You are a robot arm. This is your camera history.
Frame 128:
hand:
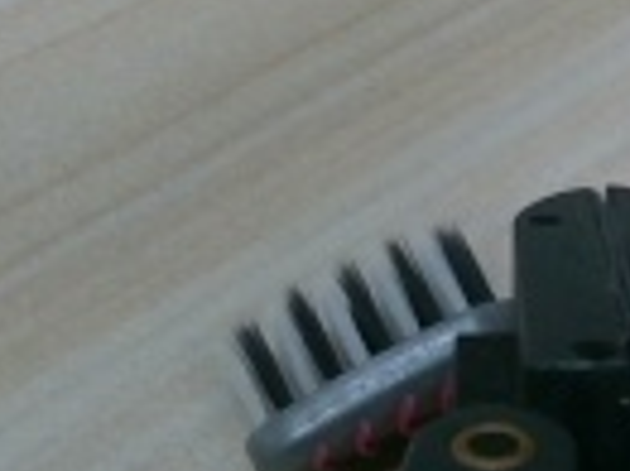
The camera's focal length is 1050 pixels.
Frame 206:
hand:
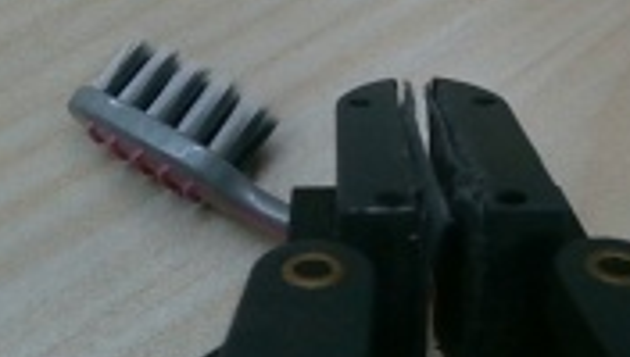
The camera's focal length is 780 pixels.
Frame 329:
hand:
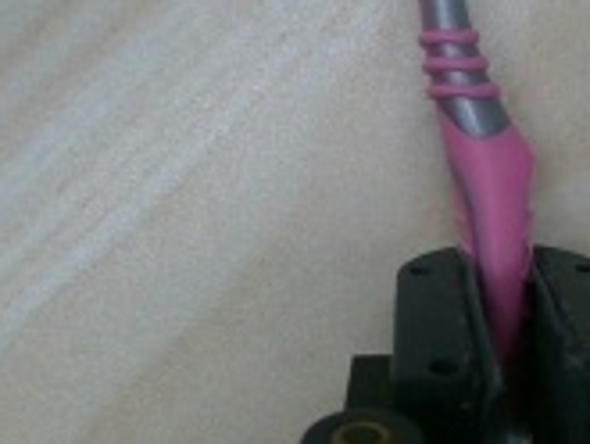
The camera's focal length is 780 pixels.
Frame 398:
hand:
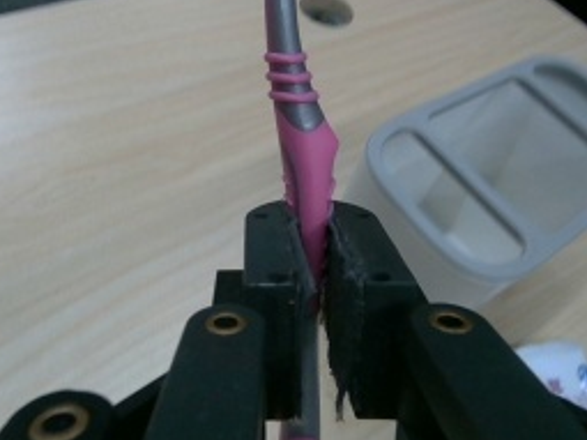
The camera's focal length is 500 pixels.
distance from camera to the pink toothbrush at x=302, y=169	9.2 cm
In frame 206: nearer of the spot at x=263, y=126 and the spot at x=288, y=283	the spot at x=288, y=283
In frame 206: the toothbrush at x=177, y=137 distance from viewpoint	11.8 cm
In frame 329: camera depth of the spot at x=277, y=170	11.4 cm
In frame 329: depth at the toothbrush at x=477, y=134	8.6 cm
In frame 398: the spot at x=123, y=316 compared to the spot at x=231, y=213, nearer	the spot at x=123, y=316
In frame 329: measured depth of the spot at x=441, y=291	8.5 cm
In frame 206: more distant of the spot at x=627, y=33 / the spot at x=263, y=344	the spot at x=627, y=33
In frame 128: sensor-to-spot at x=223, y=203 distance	12.7 cm
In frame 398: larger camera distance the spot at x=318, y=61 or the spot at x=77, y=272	the spot at x=318, y=61
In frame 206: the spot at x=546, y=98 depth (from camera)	13.2 cm
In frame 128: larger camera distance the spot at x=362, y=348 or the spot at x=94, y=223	the spot at x=94, y=223
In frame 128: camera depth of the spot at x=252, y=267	12.2 cm
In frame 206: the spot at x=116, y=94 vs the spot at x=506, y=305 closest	the spot at x=506, y=305
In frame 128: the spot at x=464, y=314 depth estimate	9.4 cm
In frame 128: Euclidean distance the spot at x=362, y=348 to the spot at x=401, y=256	1.9 cm
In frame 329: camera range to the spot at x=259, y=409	11.6 cm
